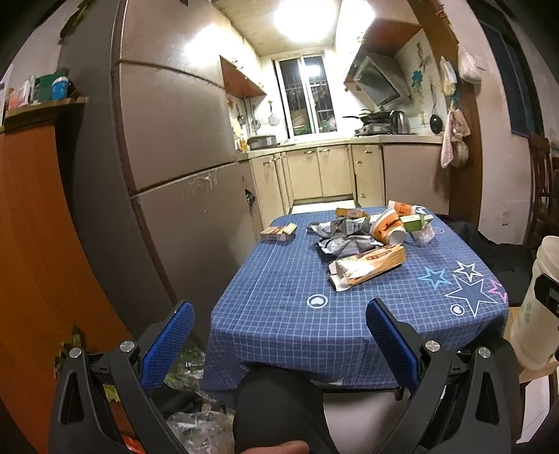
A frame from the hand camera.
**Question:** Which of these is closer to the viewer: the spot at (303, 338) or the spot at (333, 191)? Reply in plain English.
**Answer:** Between the spot at (333, 191) and the spot at (303, 338), the nearer to the camera turns out to be the spot at (303, 338).

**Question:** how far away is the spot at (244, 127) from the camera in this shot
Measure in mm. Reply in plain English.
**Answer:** The distance from the camera to the spot at (244, 127) is 2751 millimeters.

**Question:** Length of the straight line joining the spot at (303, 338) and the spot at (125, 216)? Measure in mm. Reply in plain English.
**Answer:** The spot at (303, 338) and the spot at (125, 216) are 440 millimeters apart.

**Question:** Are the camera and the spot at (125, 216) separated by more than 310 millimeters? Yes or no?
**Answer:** yes

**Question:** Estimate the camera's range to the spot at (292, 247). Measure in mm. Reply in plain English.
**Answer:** The distance from the camera to the spot at (292, 247) is 577 millimeters.

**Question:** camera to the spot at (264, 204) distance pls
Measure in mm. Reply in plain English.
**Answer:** The spot at (264, 204) lies at roughly 1540 millimeters from the camera.

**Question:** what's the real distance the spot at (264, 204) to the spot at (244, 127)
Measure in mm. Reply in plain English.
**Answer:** The distance of the spot at (264, 204) from the spot at (244, 127) is about 1831 millimeters.

